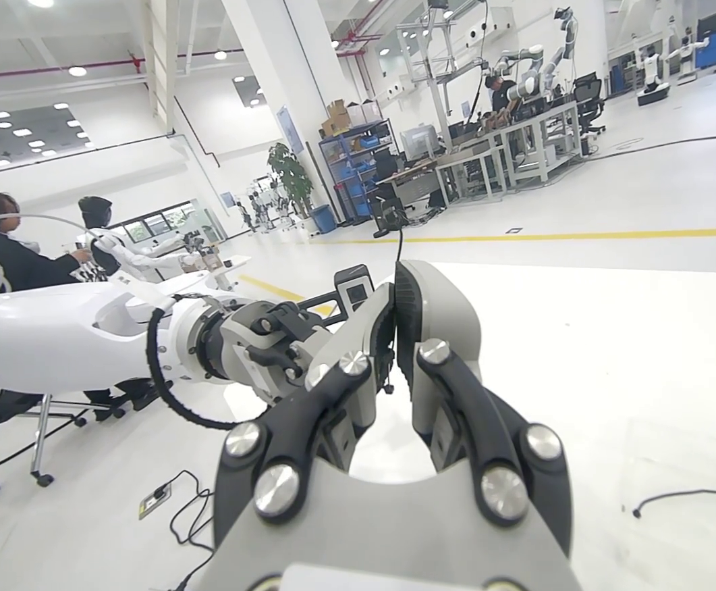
| true distance the point at (632, 321) to the point at (104, 563) | 1.88 metres. |
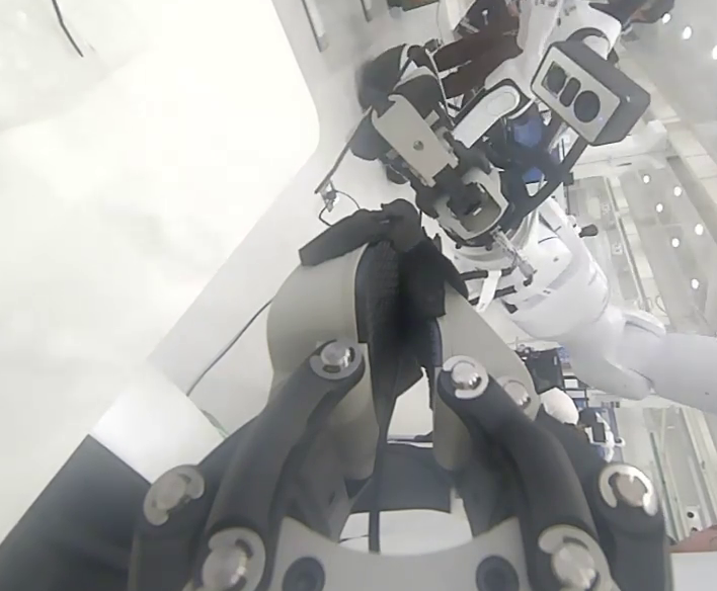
| true distance the point at (37, 169) to the point at (185, 561) | 0.29 metres. |
